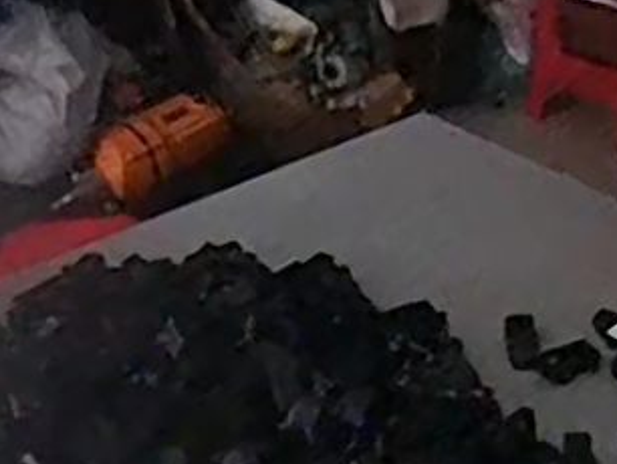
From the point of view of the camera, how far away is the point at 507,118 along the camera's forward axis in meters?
2.417

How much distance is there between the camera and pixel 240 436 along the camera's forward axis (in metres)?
0.686

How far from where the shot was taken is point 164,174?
6.487ft

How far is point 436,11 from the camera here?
2311 millimetres

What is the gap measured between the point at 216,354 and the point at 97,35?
131.9 cm

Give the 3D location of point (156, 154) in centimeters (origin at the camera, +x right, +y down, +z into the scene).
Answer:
(-25.8, -13.1, 197.2)

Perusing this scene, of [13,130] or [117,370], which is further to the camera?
[13,130]

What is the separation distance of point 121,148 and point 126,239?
887 millimetres

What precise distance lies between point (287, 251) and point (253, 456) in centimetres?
45.7

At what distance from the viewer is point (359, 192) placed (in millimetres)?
1152

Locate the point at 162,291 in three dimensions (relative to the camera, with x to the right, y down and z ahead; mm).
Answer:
(-105, 43, 831)

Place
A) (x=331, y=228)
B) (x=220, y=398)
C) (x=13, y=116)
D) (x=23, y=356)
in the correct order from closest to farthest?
1. (x=220, y=398)
2. (x=23, y=356)
3. (x=331, y=228)
4. (x=13, y=116)

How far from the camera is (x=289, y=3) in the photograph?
2219mm

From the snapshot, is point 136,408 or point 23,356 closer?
point 136,408

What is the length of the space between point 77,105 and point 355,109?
551mm

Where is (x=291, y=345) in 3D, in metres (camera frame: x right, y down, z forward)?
(-0.011, 0.072, 0.727)

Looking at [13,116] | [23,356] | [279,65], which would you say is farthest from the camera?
[279,65]

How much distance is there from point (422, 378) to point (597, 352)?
18.1cm

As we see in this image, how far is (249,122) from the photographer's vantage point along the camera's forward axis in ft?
7.146

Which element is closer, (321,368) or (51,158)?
(321,368)

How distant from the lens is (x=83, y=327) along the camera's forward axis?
83.5cm

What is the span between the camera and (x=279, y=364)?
0.719 m

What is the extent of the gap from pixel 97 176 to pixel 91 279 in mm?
1053
